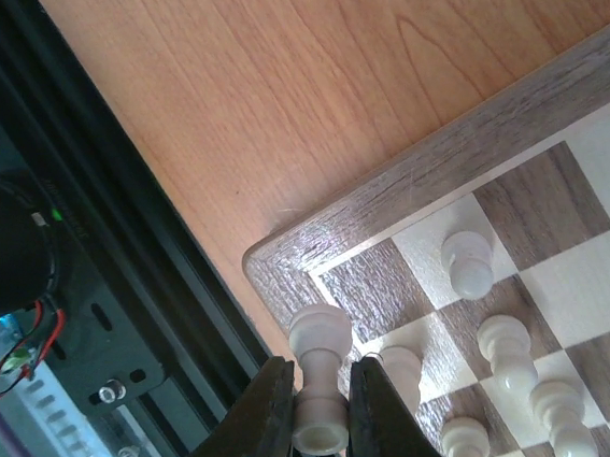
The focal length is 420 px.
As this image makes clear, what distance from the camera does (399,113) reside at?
0.510ft

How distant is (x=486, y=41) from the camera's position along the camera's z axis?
142 mm

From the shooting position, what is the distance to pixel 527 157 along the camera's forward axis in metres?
0.12

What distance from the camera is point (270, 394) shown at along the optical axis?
0.07 m

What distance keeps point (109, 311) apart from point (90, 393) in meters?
0.06

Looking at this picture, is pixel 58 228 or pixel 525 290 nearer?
pixel 525 290

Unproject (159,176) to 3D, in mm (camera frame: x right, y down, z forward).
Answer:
(-65, -23, 190)

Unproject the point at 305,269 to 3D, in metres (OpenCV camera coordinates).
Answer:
(0.000, 0.015, 0.154)

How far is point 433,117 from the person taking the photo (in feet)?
0.50

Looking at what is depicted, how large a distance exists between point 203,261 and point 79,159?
8.2cm

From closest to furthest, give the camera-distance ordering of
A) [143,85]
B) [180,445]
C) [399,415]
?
[399,415] → [143,85] → [180,445]

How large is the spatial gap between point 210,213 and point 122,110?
0.06 meters

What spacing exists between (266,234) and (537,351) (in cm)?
11.2

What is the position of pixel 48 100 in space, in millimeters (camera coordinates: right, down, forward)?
(-130, -65, 217)

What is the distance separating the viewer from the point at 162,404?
22.8 cm

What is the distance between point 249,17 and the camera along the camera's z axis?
0.16m

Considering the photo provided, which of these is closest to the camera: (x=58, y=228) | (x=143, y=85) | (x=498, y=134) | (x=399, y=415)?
(x=399, y=415)

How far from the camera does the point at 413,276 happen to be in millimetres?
143

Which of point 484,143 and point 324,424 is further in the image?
point 484,143

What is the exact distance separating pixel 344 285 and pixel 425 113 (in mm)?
69

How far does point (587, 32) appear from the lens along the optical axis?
0.13 metres

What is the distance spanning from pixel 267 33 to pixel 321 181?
2.37 inches

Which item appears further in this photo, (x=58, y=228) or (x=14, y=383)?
(x=14, y=383)
